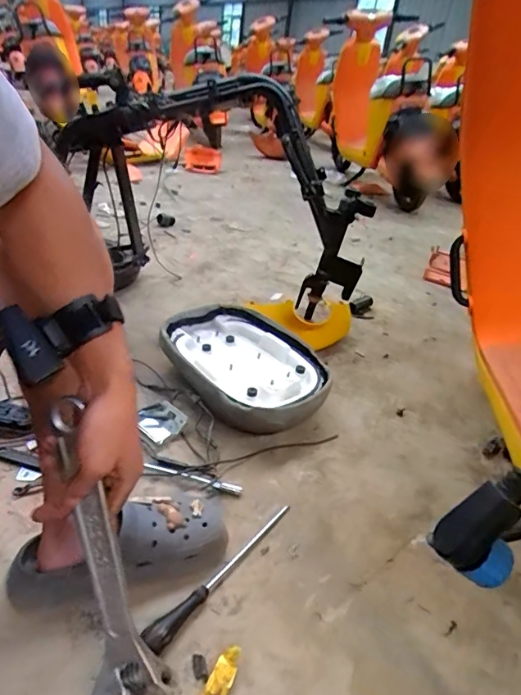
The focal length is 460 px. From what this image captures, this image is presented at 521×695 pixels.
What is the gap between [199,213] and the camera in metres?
1.95

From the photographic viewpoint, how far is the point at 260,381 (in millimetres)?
887

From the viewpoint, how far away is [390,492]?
2.618ft

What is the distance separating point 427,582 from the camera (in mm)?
665

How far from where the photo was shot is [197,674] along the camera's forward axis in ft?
1.72

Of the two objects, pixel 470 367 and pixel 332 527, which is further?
pixel 470 367

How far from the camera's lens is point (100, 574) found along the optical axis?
1.406ft

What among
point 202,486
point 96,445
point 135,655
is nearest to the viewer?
point 96,445

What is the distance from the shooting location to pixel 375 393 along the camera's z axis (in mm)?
1020

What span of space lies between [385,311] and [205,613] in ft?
3.26

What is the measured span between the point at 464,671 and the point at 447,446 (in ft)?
1.32

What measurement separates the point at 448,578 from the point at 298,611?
0.781 feet

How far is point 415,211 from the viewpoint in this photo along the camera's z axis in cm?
225.3

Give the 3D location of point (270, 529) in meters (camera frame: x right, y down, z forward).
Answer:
(0.016, 0.276, 0.703)

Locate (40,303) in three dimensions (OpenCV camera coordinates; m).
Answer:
(-0.203, -0.040, 0.427)

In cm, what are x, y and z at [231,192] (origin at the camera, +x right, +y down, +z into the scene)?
(-13.9, -74.1, 221.1)

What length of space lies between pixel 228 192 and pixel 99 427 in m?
1.97

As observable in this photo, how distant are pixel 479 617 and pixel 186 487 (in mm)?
457

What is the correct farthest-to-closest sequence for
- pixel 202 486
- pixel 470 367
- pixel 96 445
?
pixel 470 367, pixel 202 486, pixel 96 445

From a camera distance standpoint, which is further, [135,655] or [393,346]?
[393,346]

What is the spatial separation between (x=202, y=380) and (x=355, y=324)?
58.1cm

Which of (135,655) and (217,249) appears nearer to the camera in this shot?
(135,655)

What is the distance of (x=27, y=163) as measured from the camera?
358 mm
